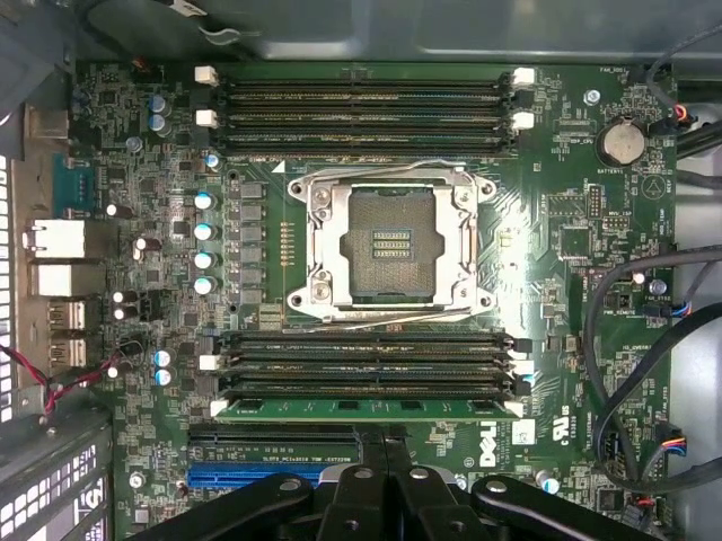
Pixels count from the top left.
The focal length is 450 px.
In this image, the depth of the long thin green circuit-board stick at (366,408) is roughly 8 in.
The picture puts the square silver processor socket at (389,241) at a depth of 9 in.
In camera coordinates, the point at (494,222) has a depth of 9 in.
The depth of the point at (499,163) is 9 in.
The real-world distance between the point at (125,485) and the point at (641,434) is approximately 10 in.
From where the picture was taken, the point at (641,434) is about 9 in away.
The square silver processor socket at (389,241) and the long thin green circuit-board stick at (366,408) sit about 3 in from each other.
